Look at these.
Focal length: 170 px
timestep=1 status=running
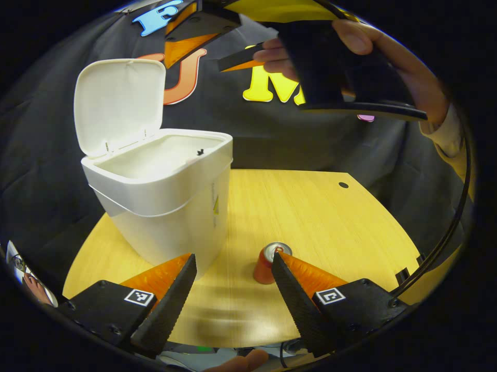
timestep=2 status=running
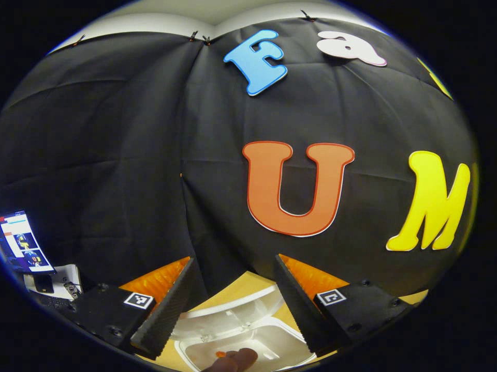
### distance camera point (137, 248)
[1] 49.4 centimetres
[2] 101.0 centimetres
1

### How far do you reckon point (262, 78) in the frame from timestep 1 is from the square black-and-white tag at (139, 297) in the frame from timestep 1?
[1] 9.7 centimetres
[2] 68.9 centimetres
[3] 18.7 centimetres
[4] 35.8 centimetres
2

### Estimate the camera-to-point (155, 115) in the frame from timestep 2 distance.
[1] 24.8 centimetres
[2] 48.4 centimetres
2

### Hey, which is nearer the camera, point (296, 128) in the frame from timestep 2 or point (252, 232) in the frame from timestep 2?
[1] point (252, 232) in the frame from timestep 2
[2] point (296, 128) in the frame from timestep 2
2

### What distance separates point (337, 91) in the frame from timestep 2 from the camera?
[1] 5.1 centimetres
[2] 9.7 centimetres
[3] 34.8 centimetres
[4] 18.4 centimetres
3

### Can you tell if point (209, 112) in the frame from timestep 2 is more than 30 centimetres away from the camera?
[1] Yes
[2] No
1

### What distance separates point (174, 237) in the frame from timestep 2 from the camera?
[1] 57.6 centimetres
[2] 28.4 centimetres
1

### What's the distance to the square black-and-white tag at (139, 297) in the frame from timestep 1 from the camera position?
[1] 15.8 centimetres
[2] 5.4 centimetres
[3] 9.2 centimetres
2

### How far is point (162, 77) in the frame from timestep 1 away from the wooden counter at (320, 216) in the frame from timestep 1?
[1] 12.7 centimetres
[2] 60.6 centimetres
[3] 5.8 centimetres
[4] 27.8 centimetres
2

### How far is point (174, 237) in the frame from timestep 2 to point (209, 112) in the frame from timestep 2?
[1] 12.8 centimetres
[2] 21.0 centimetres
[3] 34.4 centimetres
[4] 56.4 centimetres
4

